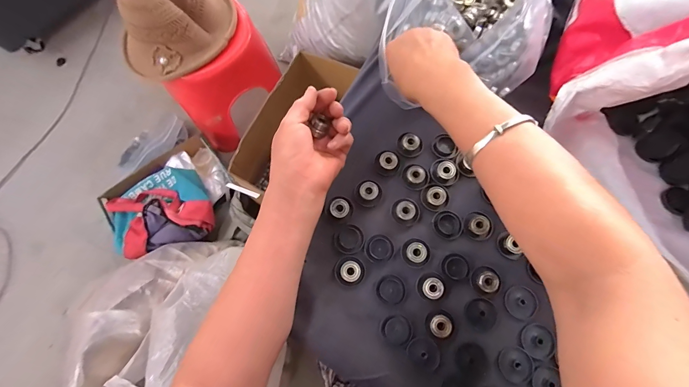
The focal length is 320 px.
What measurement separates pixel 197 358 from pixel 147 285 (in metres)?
0.386

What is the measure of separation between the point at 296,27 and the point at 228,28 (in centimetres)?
26.3

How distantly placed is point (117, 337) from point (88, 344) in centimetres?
3.9

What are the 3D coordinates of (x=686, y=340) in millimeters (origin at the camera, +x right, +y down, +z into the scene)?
(173, 75, 161)

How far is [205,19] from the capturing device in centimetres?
74.2

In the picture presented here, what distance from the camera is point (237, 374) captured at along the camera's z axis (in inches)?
11.65

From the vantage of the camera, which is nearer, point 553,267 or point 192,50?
point 553,267

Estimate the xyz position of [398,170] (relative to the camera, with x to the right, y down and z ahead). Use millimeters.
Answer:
(67, -28, 390)

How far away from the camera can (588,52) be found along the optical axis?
1.226 ft

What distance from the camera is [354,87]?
0.430 m

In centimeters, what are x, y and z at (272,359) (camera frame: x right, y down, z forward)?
(-7.3, 16.8, 32.1)

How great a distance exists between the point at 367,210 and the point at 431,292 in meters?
0.114

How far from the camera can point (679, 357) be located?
6.14 inches

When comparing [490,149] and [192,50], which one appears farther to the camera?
[192,50]

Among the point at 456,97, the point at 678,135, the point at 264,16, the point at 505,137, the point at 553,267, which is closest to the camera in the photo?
the point at 553,267

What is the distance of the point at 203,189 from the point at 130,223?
180mm

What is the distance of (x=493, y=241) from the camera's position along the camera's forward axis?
362 millimetres

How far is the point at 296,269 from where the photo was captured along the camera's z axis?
1.049ft

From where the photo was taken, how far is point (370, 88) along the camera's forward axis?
0.428 meters

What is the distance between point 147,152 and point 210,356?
0.693m

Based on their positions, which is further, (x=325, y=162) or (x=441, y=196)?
(x=441, y=196)

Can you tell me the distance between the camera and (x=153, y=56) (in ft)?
2.321

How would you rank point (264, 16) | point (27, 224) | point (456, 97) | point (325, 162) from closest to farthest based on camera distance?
point (456, 97), point (325, 162), point (27, 224), point (264, 16)
